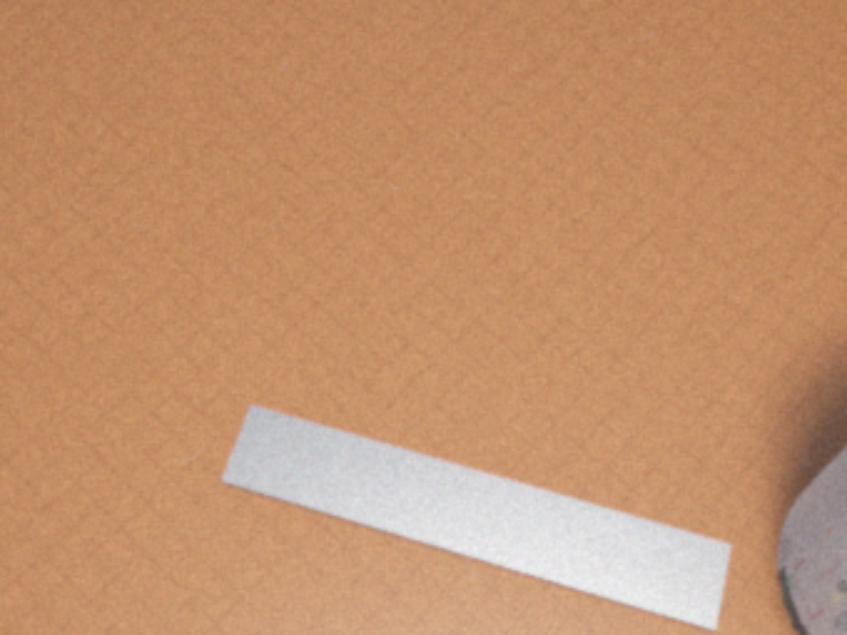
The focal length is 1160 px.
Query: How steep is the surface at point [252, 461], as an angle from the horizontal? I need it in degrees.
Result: 0
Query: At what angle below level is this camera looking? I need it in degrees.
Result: 63
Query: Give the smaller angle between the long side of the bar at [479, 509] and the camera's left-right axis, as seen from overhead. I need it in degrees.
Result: 17
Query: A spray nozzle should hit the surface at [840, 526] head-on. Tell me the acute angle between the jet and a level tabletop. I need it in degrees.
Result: 0
